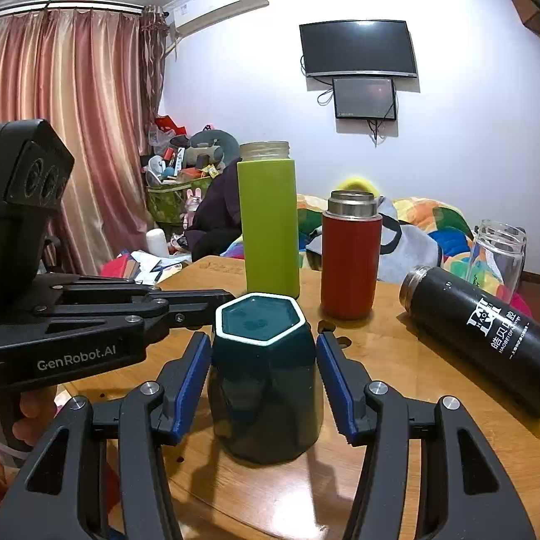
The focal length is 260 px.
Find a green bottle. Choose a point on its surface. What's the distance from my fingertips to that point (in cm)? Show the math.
Where the fingertips would meet: at (262, 346), depth ≈ 12.9 cm
Green bottle: at (267, 180), depth ≈ 24.0 cm
Forward = object depth − fingertip depth = 24.0 − 12.9 = 11.1 cm
Right of the fingertips ≈ 0.6 cm
Down from the fingertips ≈ -13.0 cm
Distance = √(forward² + right² + down²) = √(11.1² + 0.6² + (-13.0)²) = 17.1 cm
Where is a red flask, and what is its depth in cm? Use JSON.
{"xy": [352, 220], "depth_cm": 21.5}
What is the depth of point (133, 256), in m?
0.893
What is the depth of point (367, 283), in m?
0.241
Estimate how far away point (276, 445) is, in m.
0.118
